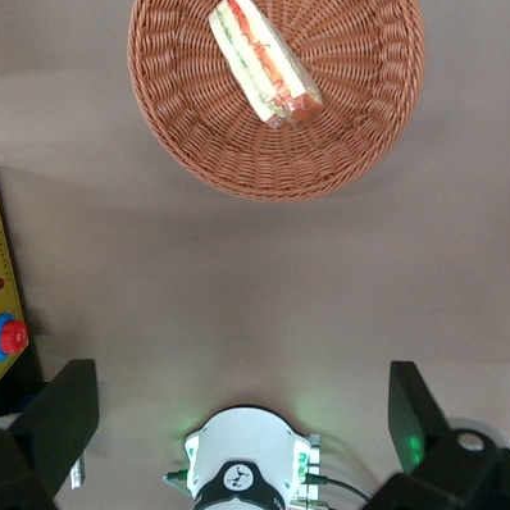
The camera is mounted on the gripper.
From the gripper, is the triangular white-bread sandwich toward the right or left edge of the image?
right
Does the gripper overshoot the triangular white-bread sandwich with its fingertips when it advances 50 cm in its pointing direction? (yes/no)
yes
